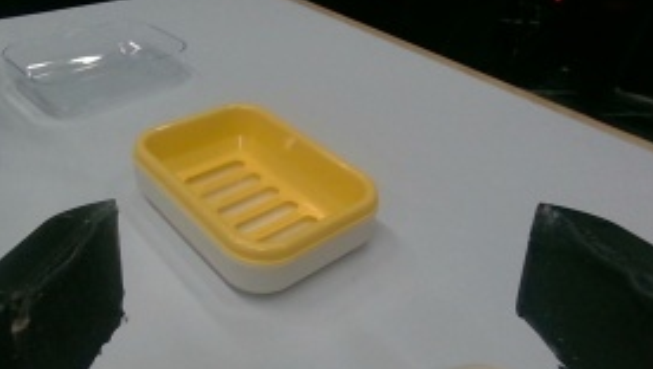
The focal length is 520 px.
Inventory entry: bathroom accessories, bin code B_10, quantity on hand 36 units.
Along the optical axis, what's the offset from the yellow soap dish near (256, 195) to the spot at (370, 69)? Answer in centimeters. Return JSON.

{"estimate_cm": 19.6}

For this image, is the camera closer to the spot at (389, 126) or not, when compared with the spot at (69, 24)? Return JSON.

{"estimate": true}

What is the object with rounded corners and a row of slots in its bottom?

It is a soap dish.

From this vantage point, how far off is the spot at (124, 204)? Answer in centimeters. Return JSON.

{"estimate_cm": 29.9}

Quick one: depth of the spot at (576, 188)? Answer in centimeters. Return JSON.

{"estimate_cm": 37.1}

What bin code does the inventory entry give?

The inventory entry gives the bin code B_10.

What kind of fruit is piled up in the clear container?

None, the clear container looks empty.

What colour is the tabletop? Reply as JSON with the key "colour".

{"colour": "white"}

